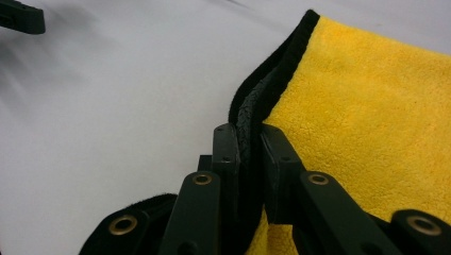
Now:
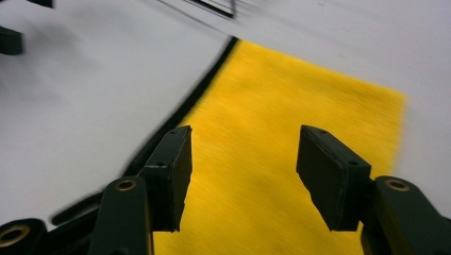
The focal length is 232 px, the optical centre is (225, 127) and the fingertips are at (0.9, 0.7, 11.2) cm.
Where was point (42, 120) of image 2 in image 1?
[64, 100]
